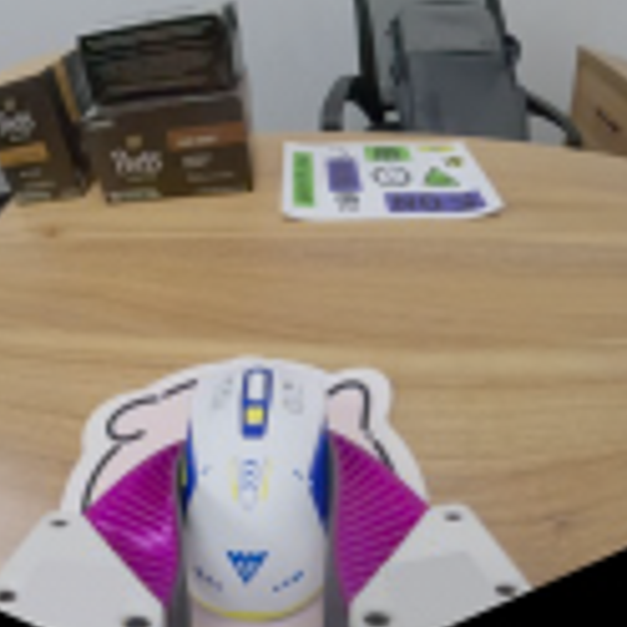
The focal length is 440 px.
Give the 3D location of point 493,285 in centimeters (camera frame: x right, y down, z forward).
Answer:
(13.4, -1.8, 30.9)

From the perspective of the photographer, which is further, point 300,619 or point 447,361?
point 447,361

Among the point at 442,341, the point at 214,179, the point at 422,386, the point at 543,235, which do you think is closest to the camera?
the point at 422,386

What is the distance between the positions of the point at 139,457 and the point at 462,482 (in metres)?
0.174

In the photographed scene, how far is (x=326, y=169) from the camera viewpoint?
41.8cm

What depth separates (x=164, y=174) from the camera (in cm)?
37.5

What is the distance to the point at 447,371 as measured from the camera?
10.32 inches

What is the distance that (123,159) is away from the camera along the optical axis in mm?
360

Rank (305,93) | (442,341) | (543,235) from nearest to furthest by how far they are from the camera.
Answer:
(442,341), (543,235), (305,93)

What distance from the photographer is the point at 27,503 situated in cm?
19.7

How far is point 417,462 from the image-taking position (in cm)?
22.4

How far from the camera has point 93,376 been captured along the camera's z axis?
0.859 feet

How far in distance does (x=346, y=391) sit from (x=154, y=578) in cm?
18.2

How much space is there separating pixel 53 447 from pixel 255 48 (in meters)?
1.471

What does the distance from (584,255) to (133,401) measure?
0.368 m

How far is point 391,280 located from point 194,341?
5.69 inches

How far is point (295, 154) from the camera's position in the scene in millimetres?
442

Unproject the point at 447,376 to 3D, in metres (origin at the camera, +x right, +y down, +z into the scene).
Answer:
(0.082, 0.039, 0.260)

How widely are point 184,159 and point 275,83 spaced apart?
1237mm

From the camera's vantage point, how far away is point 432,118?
90.9cm

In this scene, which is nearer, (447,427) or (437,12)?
(447,427)

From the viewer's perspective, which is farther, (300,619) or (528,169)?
(528,169)

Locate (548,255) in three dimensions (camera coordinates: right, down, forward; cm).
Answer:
(19.9, -4.3, 33.0)
